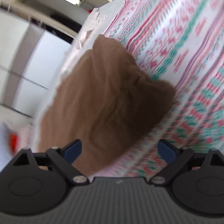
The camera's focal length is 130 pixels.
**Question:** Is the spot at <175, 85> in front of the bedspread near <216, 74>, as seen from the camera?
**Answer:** no

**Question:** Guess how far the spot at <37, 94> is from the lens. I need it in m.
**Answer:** 2.123m

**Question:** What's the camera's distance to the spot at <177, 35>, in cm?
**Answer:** 17.2cm

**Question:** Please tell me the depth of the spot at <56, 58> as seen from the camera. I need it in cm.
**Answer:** 188.2cm

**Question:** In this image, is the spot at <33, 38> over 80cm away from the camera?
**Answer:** yes

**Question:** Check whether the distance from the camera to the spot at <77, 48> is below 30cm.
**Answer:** no

